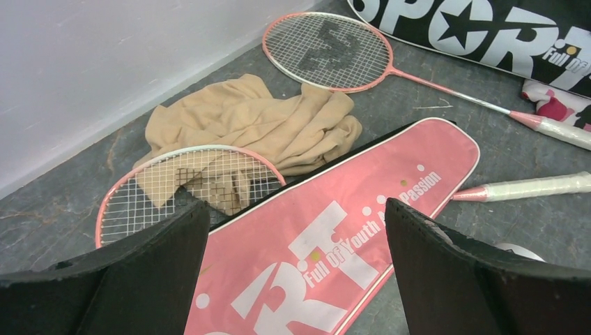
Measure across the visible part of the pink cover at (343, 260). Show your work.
Physical span ≈ 15.9 cm
Endpoints: (299, 184), (367, 302)
Apparent span = √((367 − 299)² + (302 − 184)²) = 136 px
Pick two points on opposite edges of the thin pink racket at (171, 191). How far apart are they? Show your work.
Physical span ≈ 22.4 cm
Endpoints: (100, 206), (278, 171)
Apparent span = √((278 − 100)² + (206 − 171)²) = 181 px
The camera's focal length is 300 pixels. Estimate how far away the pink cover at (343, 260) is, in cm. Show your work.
Distance from the camera = focal length × physical span ÷ apparent span = 300 × 15.9 ÷ 136 = 35.1 cm
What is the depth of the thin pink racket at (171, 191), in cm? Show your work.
Distance from the camera = focal length × physical span ÷ apparent span = 300 × 22.4 ÷ 181 = 37.1 cm
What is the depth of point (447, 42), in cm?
53.7
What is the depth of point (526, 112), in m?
0.51
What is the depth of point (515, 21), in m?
0.47
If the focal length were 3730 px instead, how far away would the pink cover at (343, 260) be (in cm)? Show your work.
Distance from the camera = focal length × physical span ÷ apparent span = 3730 × 15.9 ÷ 136 = 436.1 cm
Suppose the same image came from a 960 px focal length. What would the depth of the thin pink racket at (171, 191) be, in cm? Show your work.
Distance from the camera = focal length × physical span ÷ apparent span = 960 × 22.4 ÷ 181 = 118.8 cm
